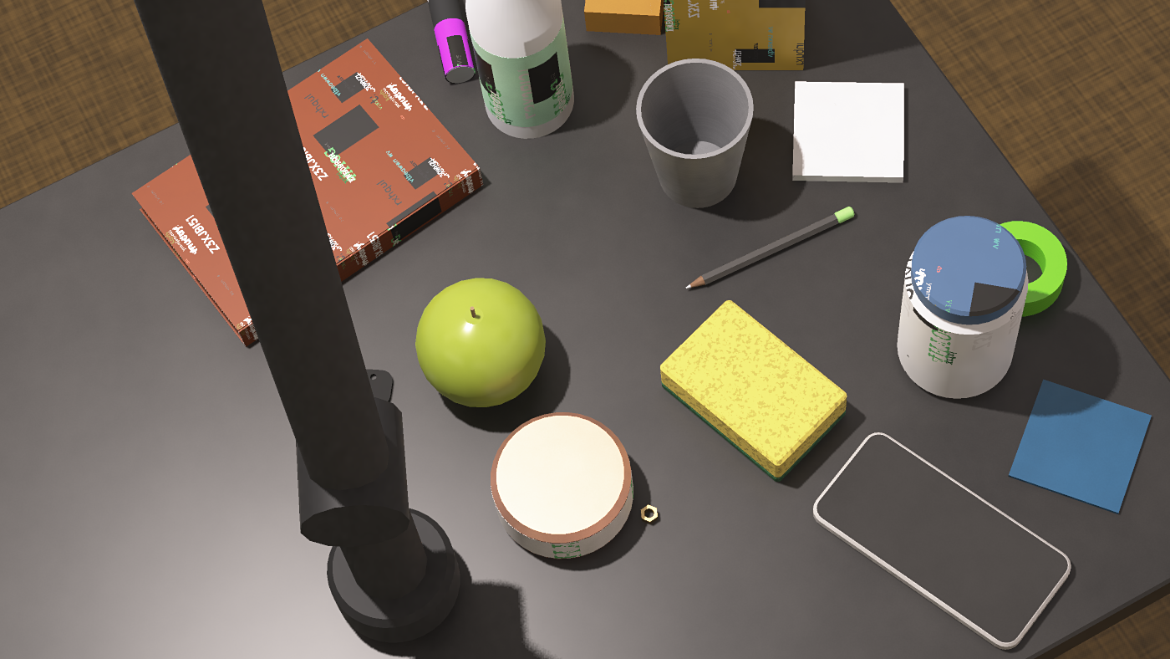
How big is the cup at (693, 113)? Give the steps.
Actual size ≈ 9.3 cm
Edges: (672, 198), (707, 59)
Size in the image = √((707 − 672)² + (198 − 59)²) = 143 px
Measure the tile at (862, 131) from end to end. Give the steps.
Actual size ≈ 7.1 cm
Edges: (794, 130), (902, 133)
Size in the image = √((902 − 794)² + (133 − 130)²) = 108 px
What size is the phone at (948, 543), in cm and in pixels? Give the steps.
Actual size ≈ 14.6 cm
Edges: (841, 469), (1043, 609)
Size in the image = √((1043 − 841)² + (609 − 469)²) = 246 px
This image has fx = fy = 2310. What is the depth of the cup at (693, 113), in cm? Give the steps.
Distance = focal length × actual size ÷ size in the image = 2310 × 9.3 ÷ 143 = 150.2 cm
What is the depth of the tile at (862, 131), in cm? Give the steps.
Distance = focal length × actual size ÷ size in the image = 2310 × 7.1 ÷ 108 = 151.9 cm
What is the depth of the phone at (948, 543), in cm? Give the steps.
Distance = focal length × actual size ÷ size in the image = 2310 × 14.6 ÷ 246 = 137.1 cm
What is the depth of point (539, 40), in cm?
143.3
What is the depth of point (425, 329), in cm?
140.2
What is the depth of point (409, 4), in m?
2.603
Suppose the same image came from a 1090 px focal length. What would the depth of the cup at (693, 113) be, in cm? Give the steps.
Distance = focal length × actual size ÷ size in the image = 1090 × 9.3 ÷ 143 = 70.9 cm
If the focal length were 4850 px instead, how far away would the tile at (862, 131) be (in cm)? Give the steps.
Distance = focal length × actual size ÷ size in the image = 4850 × 7.1 ÷ 108 = 318.8 cm
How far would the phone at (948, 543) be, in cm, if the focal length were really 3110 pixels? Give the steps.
Distance = focal length × actual size ÷ size in the image = 3110 × 14.6 ÷ 246 = 184.6 cm
